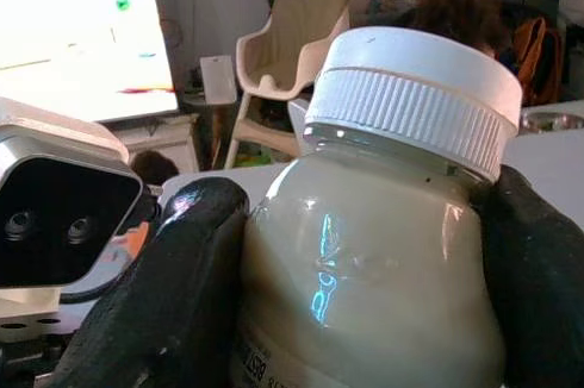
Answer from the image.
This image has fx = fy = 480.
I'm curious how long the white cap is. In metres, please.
0.035 meters

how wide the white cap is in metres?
0.018 meters

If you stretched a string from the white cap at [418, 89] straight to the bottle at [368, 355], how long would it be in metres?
0.040 meters

